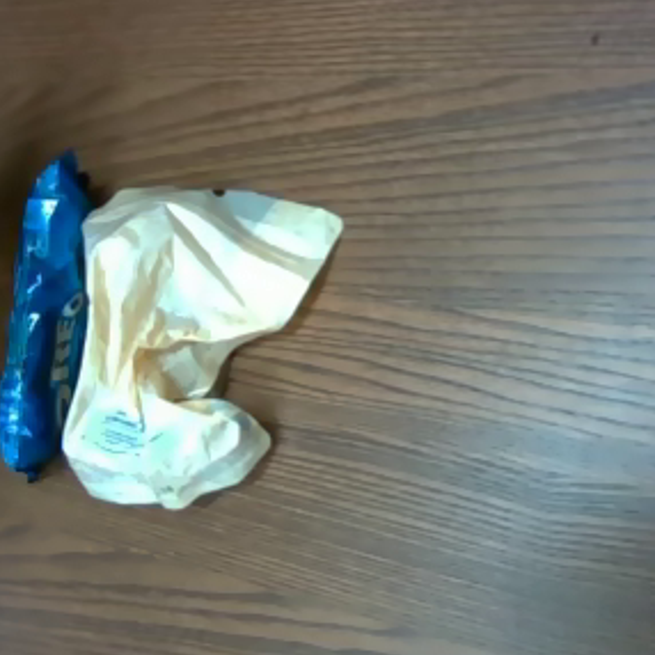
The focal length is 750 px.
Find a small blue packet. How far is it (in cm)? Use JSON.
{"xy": [49, 305], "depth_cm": 41.8}
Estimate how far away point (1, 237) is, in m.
0.49
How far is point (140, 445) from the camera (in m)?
0.38
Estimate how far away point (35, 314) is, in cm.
41.7
